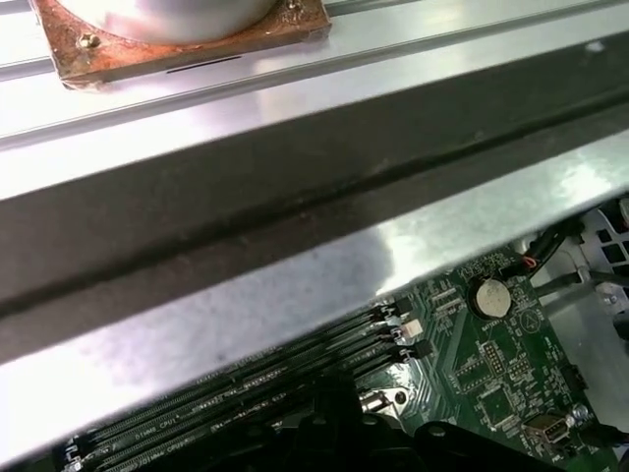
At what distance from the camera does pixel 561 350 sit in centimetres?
20.6

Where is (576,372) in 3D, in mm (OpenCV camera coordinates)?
(138, 69, 201)

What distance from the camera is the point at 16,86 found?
0.200 metres

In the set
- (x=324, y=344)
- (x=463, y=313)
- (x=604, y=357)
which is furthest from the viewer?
(x=604, y=357)

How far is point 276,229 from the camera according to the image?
0.034 m

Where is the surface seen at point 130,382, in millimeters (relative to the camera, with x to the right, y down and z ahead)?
(-14, 11, 29)

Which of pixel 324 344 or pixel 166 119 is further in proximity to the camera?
pixel 166 119

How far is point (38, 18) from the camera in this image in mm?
203

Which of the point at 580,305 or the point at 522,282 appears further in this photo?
the point at 580,305

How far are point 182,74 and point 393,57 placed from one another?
13.4cm

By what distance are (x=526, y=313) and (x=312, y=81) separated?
18.1cm

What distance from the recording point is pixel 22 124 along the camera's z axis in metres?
0.196

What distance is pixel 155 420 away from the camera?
0.157m

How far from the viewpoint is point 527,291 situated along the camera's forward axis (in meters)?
0.210

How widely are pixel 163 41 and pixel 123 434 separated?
0.639 ft

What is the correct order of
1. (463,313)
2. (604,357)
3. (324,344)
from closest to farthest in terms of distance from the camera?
(324,344)
(463,313)
(604,357)

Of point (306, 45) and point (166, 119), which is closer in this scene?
point (166, 119)

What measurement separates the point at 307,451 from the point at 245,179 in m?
0.075

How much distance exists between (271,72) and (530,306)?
198 mm

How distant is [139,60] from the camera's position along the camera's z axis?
8.22 inches

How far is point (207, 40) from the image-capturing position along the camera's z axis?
221 mm

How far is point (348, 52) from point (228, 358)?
25.4cm

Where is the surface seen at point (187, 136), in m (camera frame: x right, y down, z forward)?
(-0.069, -0.057, 0.213)
